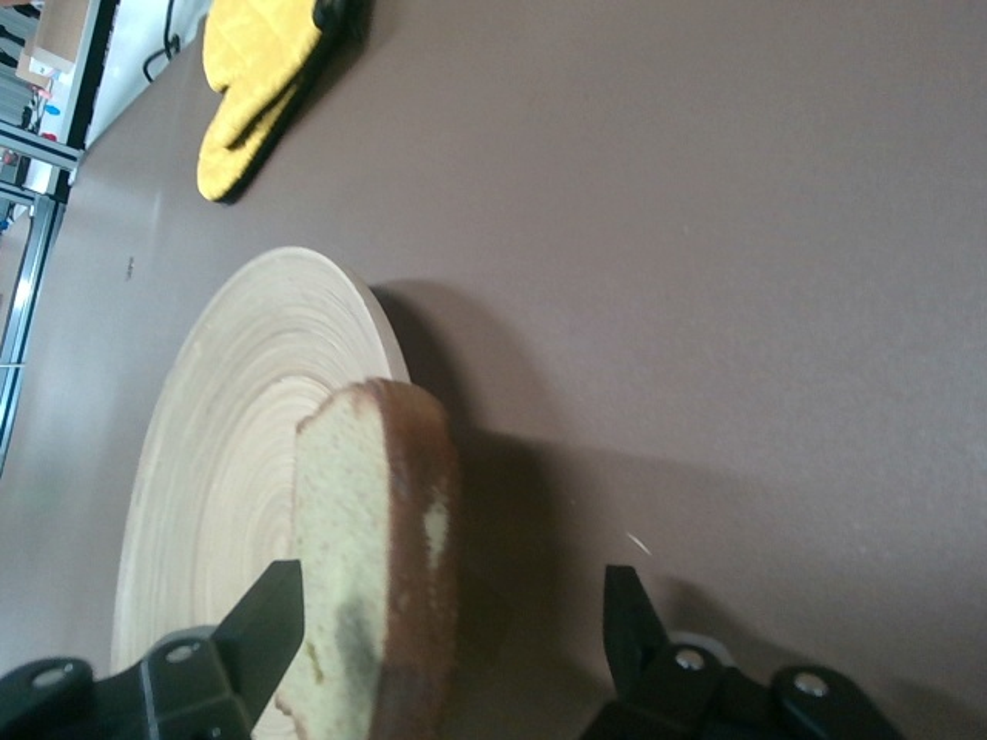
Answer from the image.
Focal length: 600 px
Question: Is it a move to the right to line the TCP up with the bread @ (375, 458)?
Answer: no

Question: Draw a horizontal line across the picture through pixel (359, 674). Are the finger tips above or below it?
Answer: above

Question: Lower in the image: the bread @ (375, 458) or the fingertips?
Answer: the fingertips

